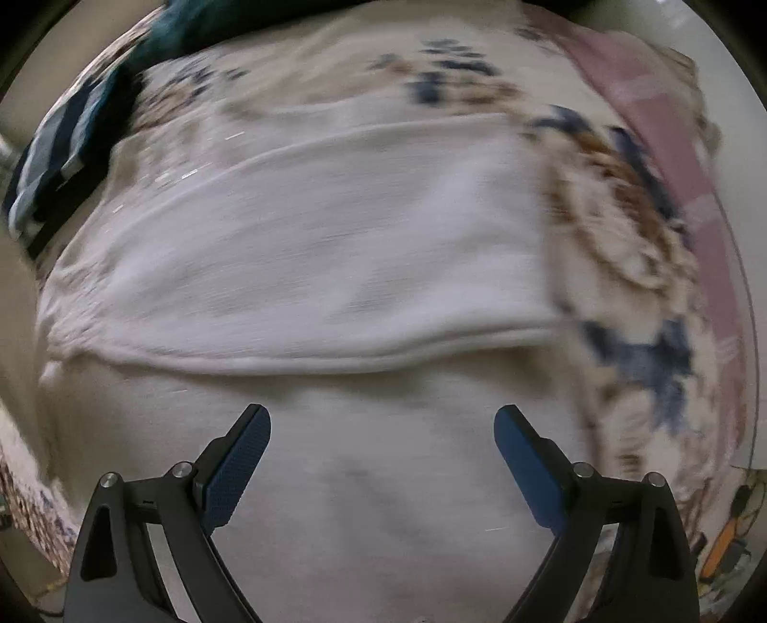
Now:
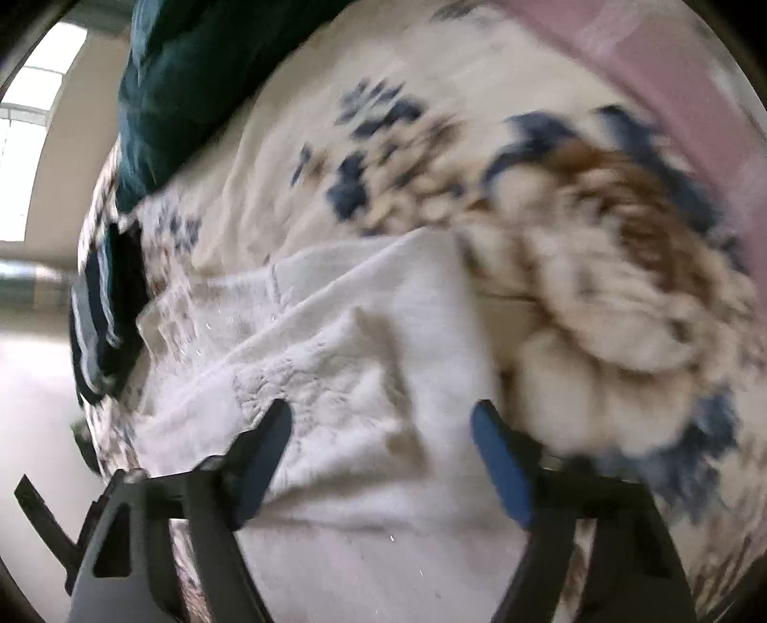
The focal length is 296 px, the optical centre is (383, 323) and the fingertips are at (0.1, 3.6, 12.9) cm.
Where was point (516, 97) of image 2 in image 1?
[559, 96]
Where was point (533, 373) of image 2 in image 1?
[561, 248]
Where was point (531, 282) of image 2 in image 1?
[558, 193]
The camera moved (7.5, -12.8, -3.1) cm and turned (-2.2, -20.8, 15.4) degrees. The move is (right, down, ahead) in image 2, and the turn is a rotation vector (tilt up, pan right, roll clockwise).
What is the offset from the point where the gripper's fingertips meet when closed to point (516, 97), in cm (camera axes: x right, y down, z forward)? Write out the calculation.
Same point in image 1: (559, 96)
Lens distortion: too large to triangulate
Depth ~ 15.5 cm
Right of the camera ~ 9.9 cm
Down from the camera ~ -16.9 cm
From the fingertips = (right, down, depth) - fingertips = (9.9, -16.9, 15.5) - (0.1, 3.6, 12.9) = (9.8, -20.5, 2.6) cm
Would the fingertips close on that exact spot? no
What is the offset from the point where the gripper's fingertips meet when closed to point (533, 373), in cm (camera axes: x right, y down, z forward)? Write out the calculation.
Same point in image 1: (561, 248)
Lens distortion: too large to triangulate
Depth ~ 15.6 cm
Right of the camera ~ 8.8 cm
Down from the camera ~ 2.9 cm
From the fingertips = (right, down, depth) - fingertips = (8.8, 2.9, 15.6) - (0.1, 3.6, 12.9) = (8.7, -0.7, 2.7) cm
Would the fingertips close on that exact spot? no
